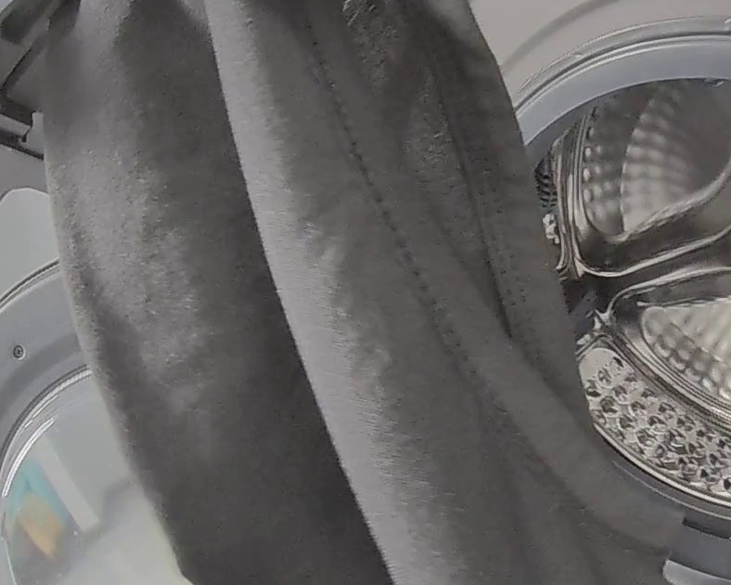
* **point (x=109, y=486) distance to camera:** 327 mm
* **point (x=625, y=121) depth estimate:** 455 mm
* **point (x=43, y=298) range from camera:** 323 mm
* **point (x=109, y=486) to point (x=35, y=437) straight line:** 66 mm
